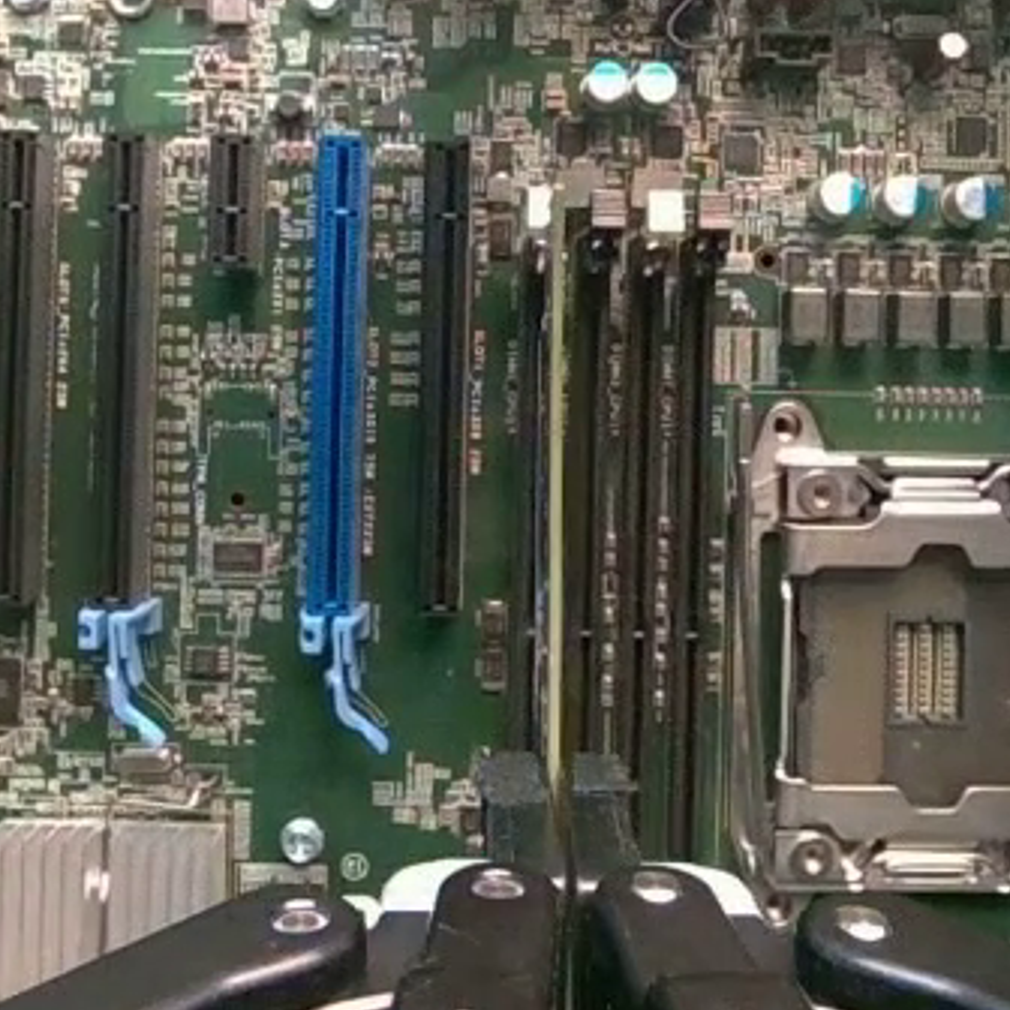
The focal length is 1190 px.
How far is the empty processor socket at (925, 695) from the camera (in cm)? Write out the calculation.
True size ≈ 8.3 cm
Edges: (925, 458), (925, 888)
Apparent size = 888 − 458 = 430 px
Depth = focal length × true size / apparent size = 1190 × 8.3 / 430 = 23.0 cm
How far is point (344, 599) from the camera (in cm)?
22.1
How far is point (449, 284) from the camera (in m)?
0.227
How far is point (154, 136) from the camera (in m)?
0.233
